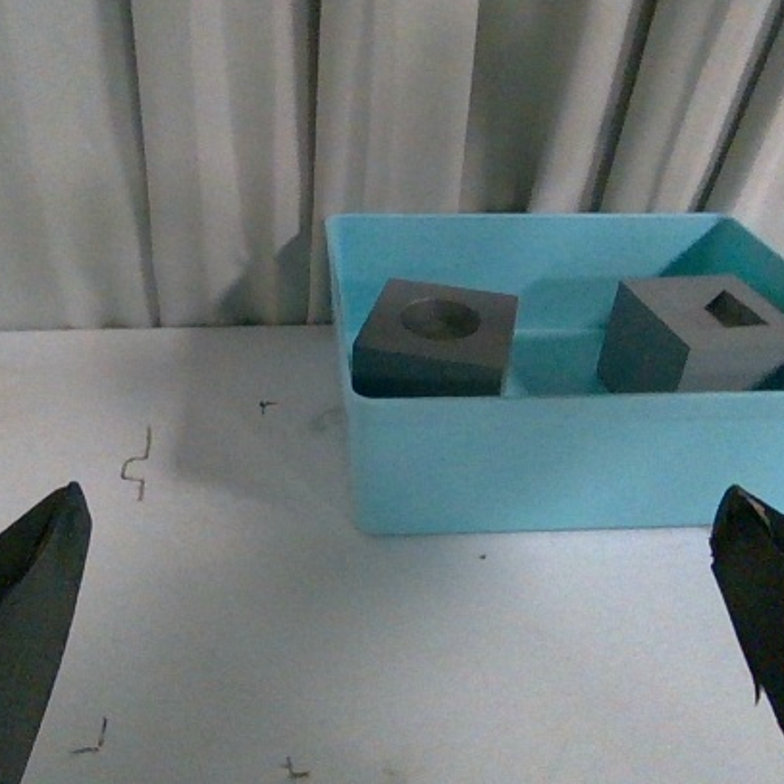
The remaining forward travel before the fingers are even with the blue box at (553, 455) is 9.4 in.
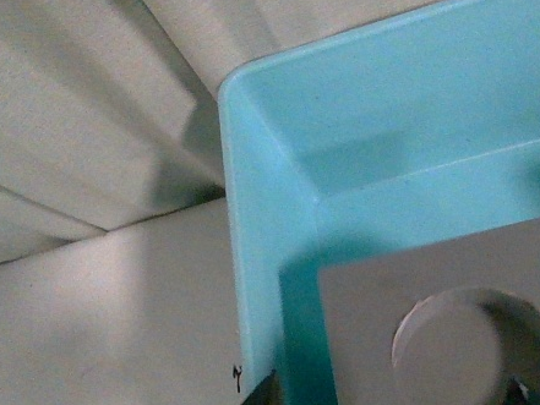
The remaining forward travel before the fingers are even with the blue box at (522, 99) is 6.7 in.
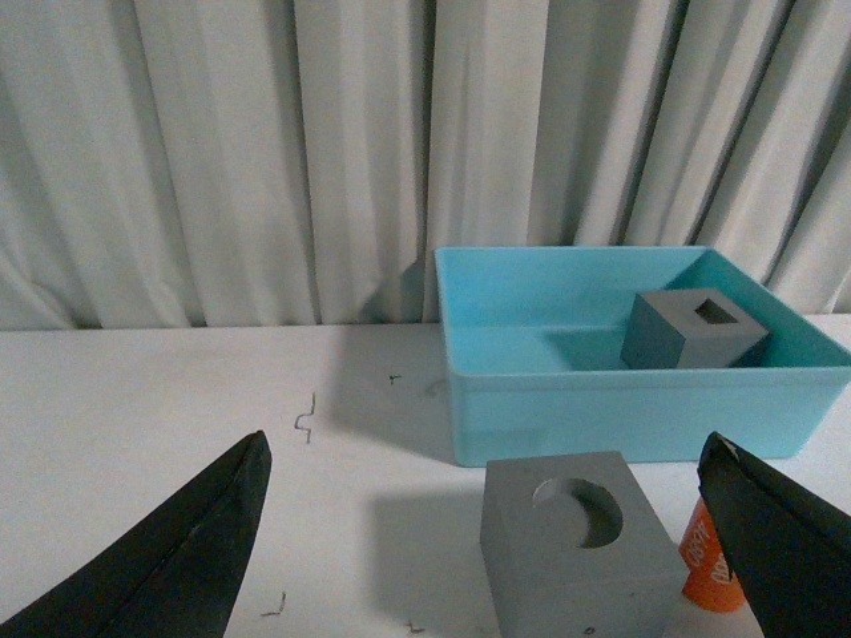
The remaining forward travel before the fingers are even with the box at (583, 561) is 3.9 in.
